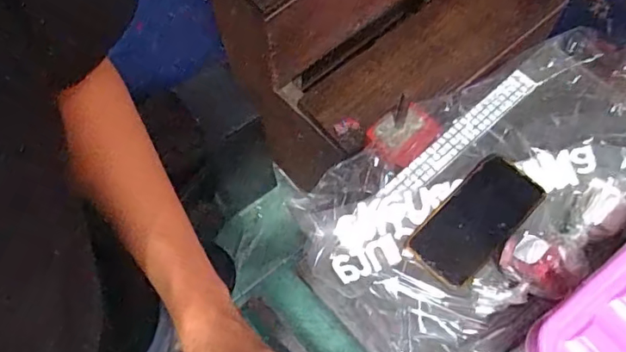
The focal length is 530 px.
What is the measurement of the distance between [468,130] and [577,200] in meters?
0.15

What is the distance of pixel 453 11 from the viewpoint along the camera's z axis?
4.088 feet

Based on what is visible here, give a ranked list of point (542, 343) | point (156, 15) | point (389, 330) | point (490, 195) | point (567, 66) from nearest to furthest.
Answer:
point (542, 343) < point (389, 330) < point (490, 195) < point (567, 66) < point (156, 15)

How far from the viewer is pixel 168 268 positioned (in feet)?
1.40

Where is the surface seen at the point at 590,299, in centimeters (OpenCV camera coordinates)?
(22.4, 10.0, 43.4)

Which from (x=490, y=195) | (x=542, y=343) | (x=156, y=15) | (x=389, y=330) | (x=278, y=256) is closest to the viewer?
(x=542, y=343)

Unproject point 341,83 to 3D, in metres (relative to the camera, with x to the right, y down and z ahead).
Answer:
(0.062, -0.204, 1.166)

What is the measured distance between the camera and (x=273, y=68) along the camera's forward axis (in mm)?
1117

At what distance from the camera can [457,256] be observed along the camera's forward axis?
590mm

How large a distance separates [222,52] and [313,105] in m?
0.23

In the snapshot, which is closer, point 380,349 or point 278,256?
point 380,349

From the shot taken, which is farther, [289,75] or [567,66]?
[289,75]

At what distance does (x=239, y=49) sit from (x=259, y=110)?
0.510ft

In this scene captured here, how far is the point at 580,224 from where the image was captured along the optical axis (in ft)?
1.92

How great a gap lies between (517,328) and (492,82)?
32.1 cm

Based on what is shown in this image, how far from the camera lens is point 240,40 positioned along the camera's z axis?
1098 millimetres

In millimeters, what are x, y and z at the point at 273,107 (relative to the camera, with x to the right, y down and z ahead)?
(-90, -156, 1200)

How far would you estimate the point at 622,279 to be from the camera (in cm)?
44.1

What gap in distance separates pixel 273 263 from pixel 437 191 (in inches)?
36.20

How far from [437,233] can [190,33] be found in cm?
74.7

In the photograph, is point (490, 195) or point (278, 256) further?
point (278, 256)

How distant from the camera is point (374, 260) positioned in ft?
1.93

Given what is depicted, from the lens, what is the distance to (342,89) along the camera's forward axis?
1169 mm
